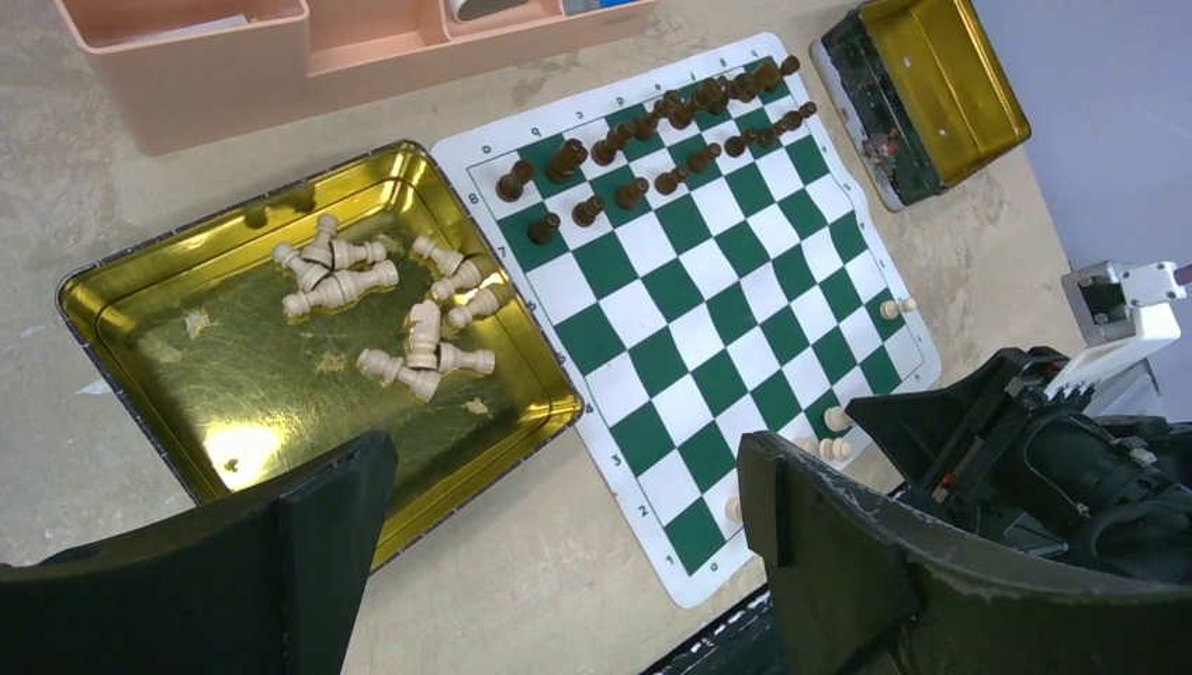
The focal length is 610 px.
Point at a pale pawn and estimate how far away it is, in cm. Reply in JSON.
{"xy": [449, 259], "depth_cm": 33.8}
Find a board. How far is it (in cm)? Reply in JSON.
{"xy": [706, 301], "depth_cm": 42.9}
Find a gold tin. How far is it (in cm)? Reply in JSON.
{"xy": [246, 394], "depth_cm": 29.7}
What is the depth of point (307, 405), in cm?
30.8
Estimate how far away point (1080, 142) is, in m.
0.662
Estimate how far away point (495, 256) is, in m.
0.314
